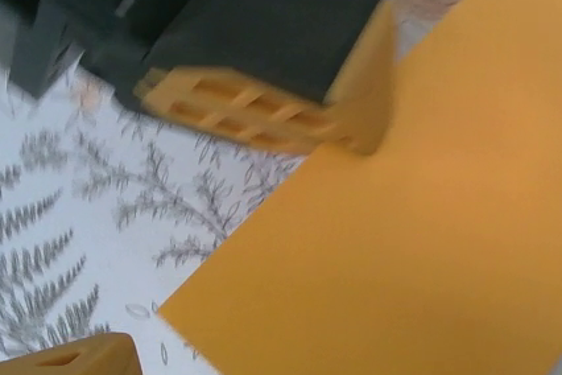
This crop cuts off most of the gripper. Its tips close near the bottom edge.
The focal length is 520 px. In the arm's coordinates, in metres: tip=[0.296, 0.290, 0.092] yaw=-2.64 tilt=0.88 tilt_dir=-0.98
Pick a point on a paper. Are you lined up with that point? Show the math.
Paper: at (480, 211)
Spot straight below the gripper: (374, 373)
Error right in the image ≈ 0.033 m
Error up in the image ≈ 0.046 m
Image right, in the arm's axes = (cos(yaw), sin(yaw)) = (cos(-2.64), sin(-2.64)) = (-0.877, -0.481)
Image up, in the arm's axes = (-sin(yaw), cos(yaw)) = (0.481, -0.877)
Move = error right × image right + error up × image up = 0.033 × (-0.877, -0.481) + 0.046 × (0.481, -0.877) = (-0.007, -0.056) m
Goal = tip + move = (0.296, 0.290) + (-0.007, -0.056) = (0.289, 0.234) m
Length of the move = √((-0.007)² + (-0.056)²) = 0.056 m
Lined up (within 0.02 m)? 0.056 ≥ 0.02, so no
